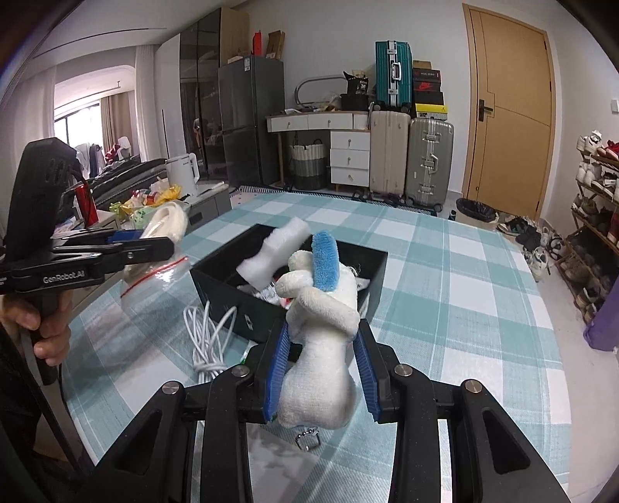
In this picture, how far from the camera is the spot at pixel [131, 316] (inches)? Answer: From where the picture was taken, the spot at pixel [131, 316] is about 10.0in away.
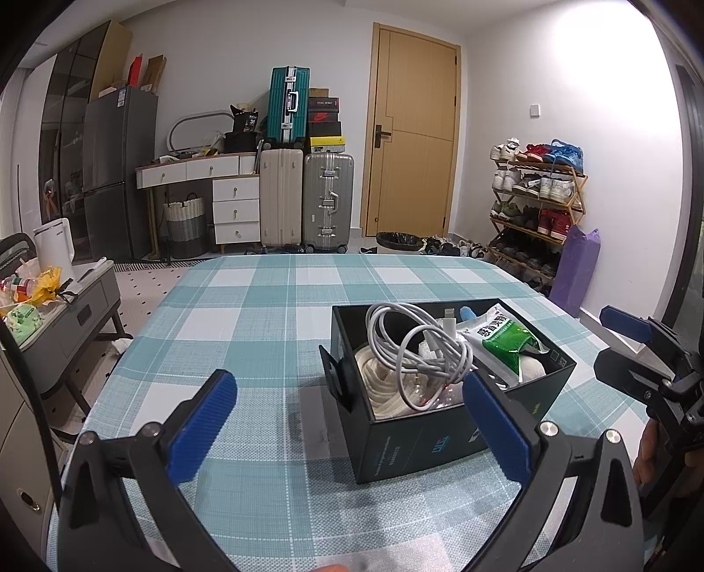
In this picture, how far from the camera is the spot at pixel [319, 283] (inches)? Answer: From where the picture was taken, the spot at pixel [319, 283] is about 17.4in away.
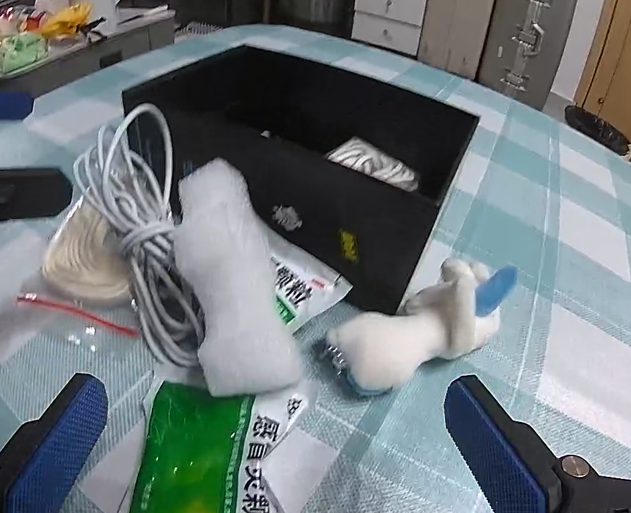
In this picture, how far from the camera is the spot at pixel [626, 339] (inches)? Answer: From where the picture was taken, the spot at pixel [626, 339] is about 8.5in away.
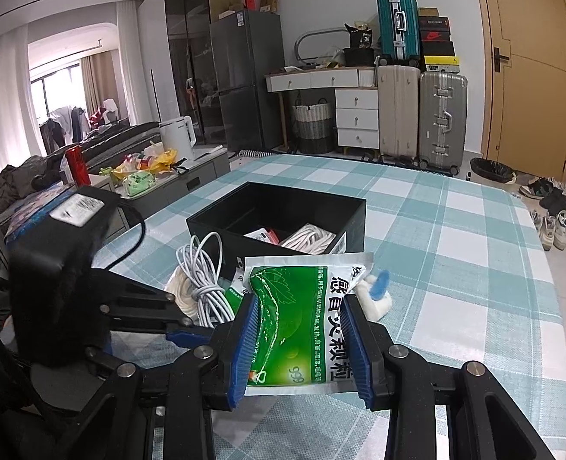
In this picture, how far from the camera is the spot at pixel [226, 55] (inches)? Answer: From where the picture was taken, the spot at pixel [226, 55] is about 83.9in away.
